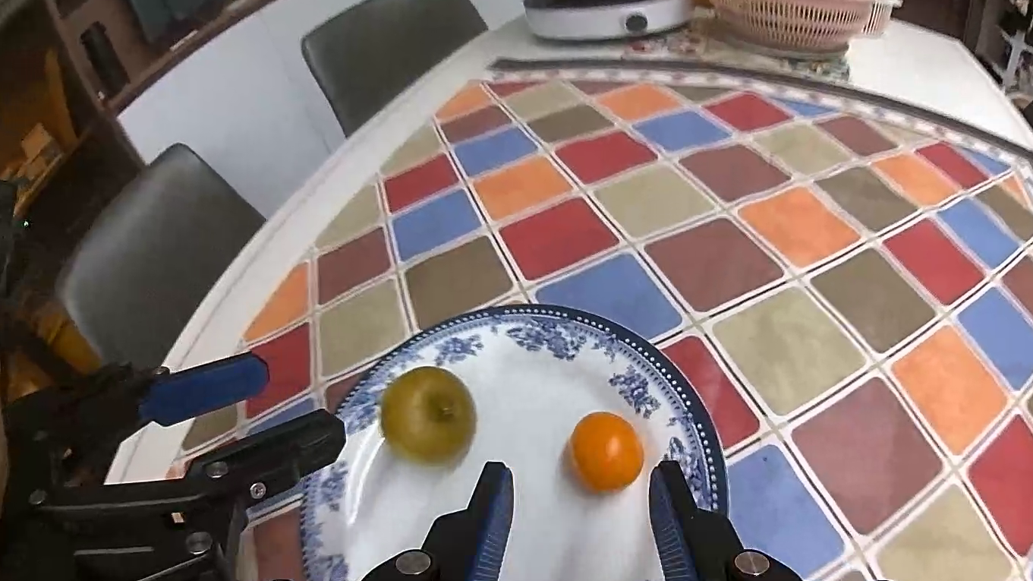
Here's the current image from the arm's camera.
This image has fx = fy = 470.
[request] To reach the apple, which way would the orange at pixel (606, 452) need to slide across the image, right or left?
[reply] left
[request] In terms of the image's left and right, which way does the apple go to reach the plate at pixel (635, 393)?
[reply] right
[request] Would you say the orange at pixel (606, 452) is wider than 3 in? (yes/no)
[reply] No.
